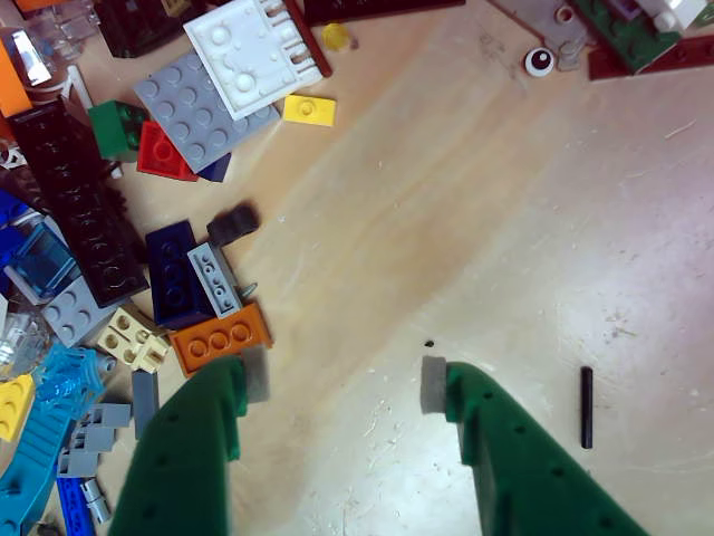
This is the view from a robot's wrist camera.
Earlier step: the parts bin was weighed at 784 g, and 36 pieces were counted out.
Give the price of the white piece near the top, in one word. Unknown
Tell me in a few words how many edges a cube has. Twelve edges
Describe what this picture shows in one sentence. A two-fingered gripper with green fingers and grey tips is held over a light surface with assorted colourful toy building pieces, mostly gathered at the left and top.
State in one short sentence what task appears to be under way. A gripper seems to be picking up or sorting small toy building bricks.
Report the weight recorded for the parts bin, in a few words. 784 g
Depth to the orange plate at column 216, row 338, please. Round it. 17 centimeters.
The spot at column 426, row 199 is how far from the camera? Round it. 17 centimeters.
